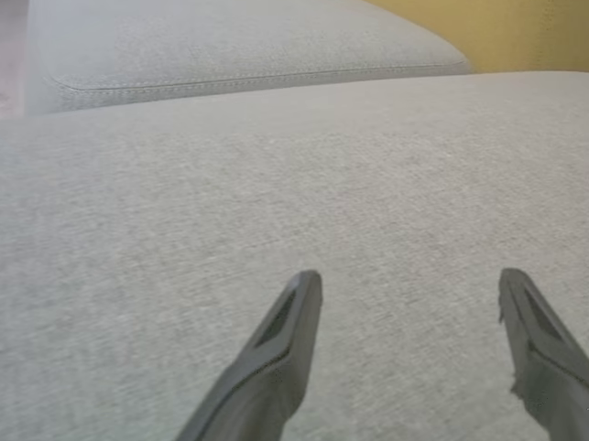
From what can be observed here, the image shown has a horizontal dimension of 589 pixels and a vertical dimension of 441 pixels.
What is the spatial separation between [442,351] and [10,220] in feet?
0.547

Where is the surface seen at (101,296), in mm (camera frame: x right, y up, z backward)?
(-60, -25, -158)

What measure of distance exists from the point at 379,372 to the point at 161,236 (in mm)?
99

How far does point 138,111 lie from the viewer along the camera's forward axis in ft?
1.013

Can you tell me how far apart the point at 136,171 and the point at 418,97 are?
0.209m

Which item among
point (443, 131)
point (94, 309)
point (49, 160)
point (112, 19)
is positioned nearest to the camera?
point (94, 309)

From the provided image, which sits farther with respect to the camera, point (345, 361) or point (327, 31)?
point (327, 31)

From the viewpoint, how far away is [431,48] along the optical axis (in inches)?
24.80

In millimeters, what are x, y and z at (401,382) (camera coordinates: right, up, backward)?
(30, -47, -125)

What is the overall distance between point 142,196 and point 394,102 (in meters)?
0.190

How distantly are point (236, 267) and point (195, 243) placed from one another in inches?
0.84

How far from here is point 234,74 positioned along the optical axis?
0.517 metres

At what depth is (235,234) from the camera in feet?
0.599

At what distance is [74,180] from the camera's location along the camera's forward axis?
22.2 centimetres

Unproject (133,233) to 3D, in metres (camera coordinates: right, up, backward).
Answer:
(-0.058, -0.005, -0.185)

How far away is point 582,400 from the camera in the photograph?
61 mm

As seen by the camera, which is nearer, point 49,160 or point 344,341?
point 344,341

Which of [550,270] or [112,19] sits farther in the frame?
[112,19]

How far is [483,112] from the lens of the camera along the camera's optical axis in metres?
0.307

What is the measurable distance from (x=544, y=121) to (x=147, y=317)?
0.284 metres

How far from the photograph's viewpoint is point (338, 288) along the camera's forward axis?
0.512 ft

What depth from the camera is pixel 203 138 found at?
0.259 metres

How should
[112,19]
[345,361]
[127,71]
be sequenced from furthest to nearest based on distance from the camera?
[112,19] > [127,71] > [345,361]
